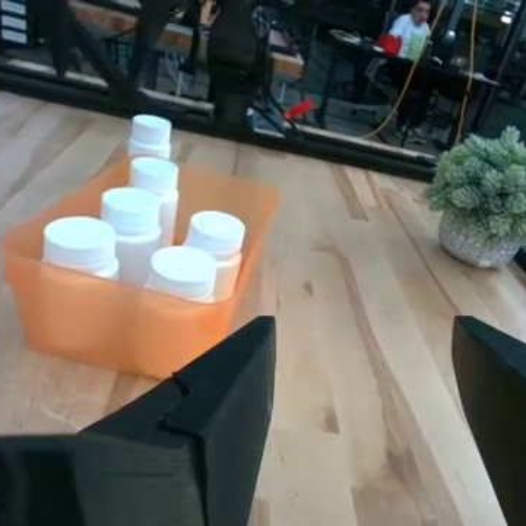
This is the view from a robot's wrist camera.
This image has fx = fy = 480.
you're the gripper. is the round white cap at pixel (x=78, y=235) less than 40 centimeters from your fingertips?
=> Yes
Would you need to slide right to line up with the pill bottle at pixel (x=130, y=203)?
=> No
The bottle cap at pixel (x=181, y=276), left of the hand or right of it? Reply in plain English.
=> For alignment with the bottle cap at pixel (x=181, y=276), the direction of travel is left.
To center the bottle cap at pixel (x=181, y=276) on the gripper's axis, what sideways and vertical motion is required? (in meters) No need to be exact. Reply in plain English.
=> The sideways and vertical offset from the gripper's axis to the bottle cap at pixel (x=181, y=276) is 0.09 meters left and 0.05 meters down.
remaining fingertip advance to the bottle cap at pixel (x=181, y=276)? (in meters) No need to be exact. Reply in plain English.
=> Depth-wise, along the approach, the bottle cap at pixel (x=181, y=276) lies in front of the fingers by 0.15 meters.
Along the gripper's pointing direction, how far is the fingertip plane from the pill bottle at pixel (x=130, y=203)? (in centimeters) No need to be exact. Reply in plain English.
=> The forward distance from the fingertips along the gripper's axis to the pill bottle at pixel (x=130, y=203) is 21 centimeters.
